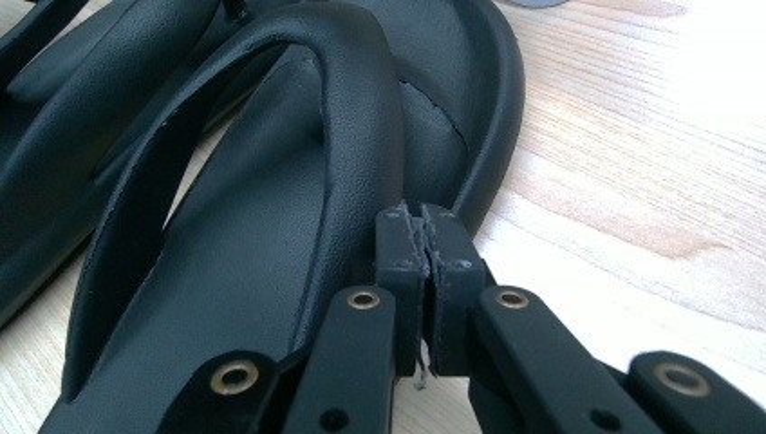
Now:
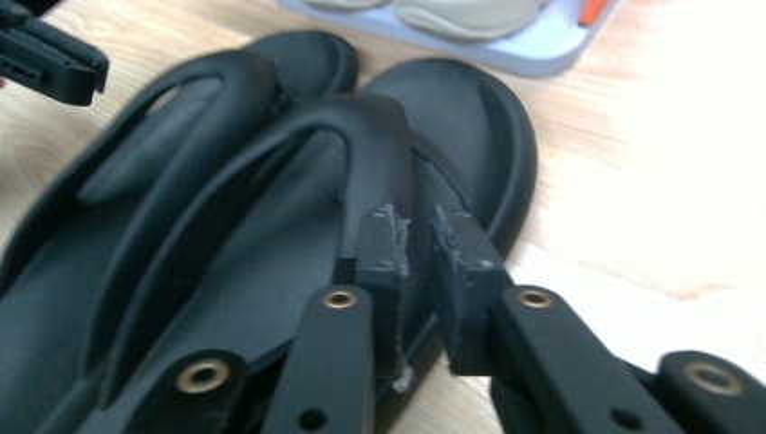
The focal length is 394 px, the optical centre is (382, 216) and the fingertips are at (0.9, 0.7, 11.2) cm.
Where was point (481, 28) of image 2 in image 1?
out of view
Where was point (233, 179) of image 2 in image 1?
[184, 110]
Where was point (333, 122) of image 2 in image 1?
[301, 33]
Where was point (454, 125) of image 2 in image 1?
[429, 41]
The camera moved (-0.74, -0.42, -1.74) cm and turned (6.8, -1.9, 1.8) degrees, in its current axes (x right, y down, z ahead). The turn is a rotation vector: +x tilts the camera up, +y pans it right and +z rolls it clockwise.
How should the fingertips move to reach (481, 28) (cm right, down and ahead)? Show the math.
Same point in image 1: out of view, so can't triangulate
Depth by eye ≈ 20.7 cm
Right of the camera ≈ 5.3 cm
Down from the camera ≈ -10.0 cm
Offset = (right, down, depth) − fingertips = (5.3, -10.0, 20.7) − (0.9, 0.7, 11.2) = (4.4, -10.7, 9.5) cm
Would the fingertips close on that exact spot? no
